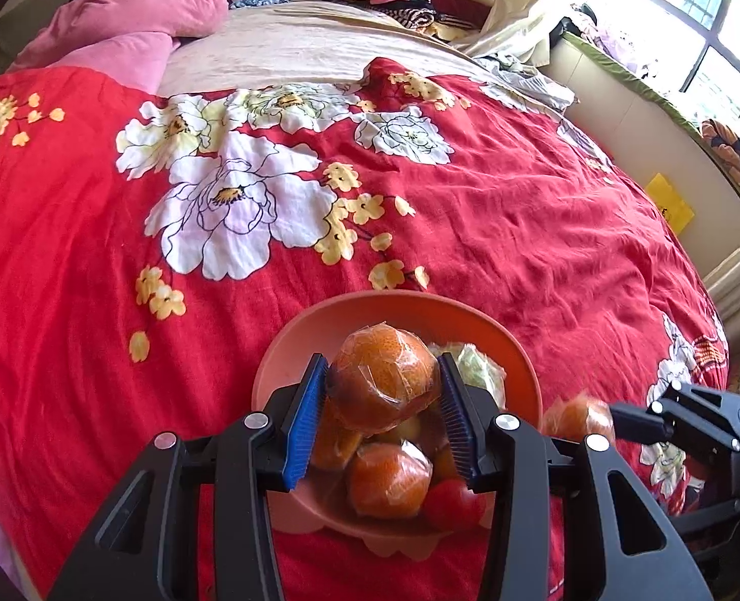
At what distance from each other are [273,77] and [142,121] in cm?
22.7

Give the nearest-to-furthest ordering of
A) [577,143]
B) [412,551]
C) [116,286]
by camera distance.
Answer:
[412,551] → [116,286] → [577,143]

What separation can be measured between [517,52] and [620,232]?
5.205 ft

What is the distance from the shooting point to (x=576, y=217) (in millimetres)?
262

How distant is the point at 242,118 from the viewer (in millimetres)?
271

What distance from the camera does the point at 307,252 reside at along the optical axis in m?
0.196

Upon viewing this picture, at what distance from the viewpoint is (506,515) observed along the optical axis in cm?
4.9

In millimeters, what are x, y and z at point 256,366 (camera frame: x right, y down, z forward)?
(-60, 35, 157)

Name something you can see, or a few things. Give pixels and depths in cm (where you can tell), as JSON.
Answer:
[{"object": "wrapped orange", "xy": [382, 379], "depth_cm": 10.2}, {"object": "window ledge", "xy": [659, 111]}, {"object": "orange-pink bowl", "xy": [486, 330], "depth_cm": 17.4}, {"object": "green fruit", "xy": [477, 369], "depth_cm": 14.5}, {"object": "red fruit", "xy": [453, 503], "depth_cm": 12.1}, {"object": "red bedspread", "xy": [531, 228], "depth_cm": 24.6}]

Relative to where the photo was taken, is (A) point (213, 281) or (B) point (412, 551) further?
(A) point (213, 281)

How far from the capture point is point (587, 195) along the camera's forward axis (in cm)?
29.2

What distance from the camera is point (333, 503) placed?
0.418 ft

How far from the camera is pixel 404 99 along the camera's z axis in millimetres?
326

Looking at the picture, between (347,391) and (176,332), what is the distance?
0.371 ft

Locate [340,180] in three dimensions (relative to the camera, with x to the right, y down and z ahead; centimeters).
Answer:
(-2.3, -9.2, 22.8)

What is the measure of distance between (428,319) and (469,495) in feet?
0.327

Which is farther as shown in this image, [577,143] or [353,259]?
[577,143]

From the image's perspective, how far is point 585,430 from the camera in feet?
0.328
